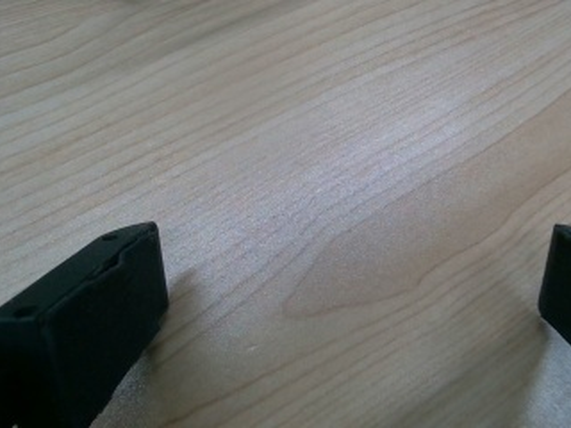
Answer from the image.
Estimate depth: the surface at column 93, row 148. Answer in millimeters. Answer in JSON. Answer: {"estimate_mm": 121}
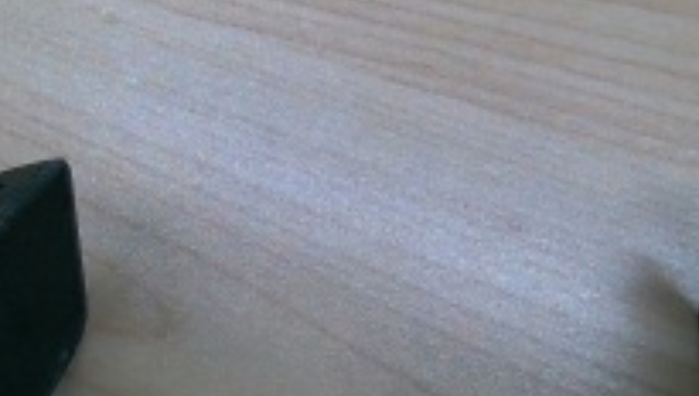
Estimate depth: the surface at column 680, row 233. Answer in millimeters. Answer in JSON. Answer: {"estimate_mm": 107}
